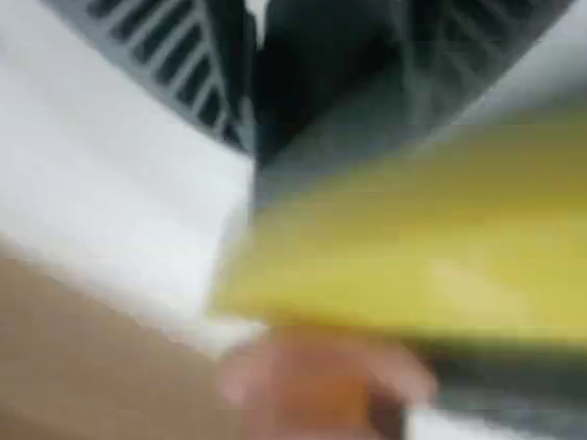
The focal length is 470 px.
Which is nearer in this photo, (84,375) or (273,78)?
(273,78)

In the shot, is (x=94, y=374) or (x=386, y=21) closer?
(x=386, y=21)

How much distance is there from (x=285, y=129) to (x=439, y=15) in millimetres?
31

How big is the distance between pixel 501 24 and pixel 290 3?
0.130 ft

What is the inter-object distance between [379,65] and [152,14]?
0.04 metres

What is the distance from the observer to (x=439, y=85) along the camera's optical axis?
0.249ft

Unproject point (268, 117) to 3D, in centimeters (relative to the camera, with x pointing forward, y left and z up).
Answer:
(8.7, 0.5, 1.9)

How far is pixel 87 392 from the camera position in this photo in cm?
24.4

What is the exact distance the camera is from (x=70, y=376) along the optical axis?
25.2 centimetres

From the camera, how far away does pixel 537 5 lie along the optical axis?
6.2 cm

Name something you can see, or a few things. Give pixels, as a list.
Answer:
- sleeve [451, 257]

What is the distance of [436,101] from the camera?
0.08 meters

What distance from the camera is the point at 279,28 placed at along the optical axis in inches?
3.49

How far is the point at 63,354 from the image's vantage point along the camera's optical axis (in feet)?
0.87

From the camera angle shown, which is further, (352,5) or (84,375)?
(84,375)

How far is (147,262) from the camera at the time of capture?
0.32 m

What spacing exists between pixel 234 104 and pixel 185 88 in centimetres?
1.0

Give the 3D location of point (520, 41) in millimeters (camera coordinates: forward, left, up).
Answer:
(67, -31, 25)
